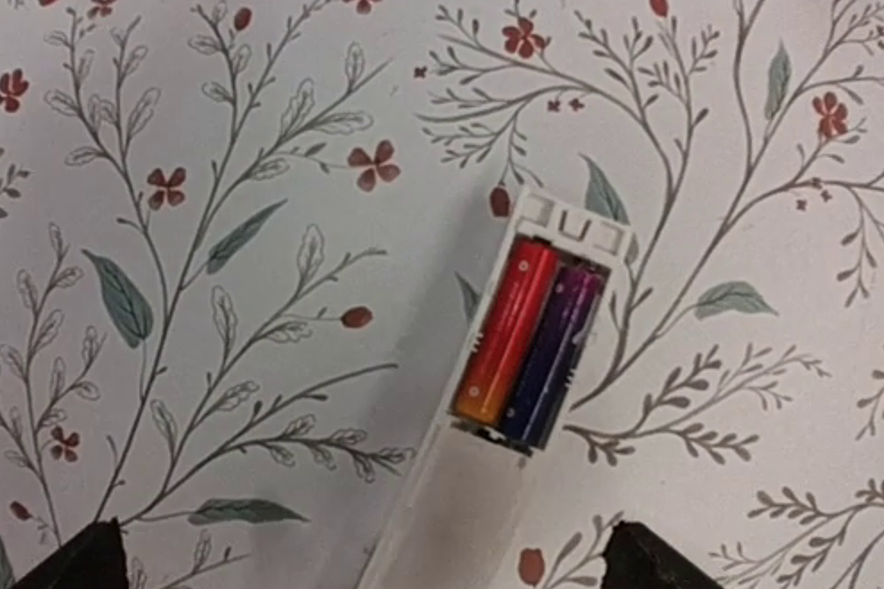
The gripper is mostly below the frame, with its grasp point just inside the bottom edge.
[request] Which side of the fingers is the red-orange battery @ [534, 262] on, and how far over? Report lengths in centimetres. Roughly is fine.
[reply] Right: 4 centimetres.
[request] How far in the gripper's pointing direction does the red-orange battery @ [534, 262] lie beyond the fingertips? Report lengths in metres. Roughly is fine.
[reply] 0.06 metres.
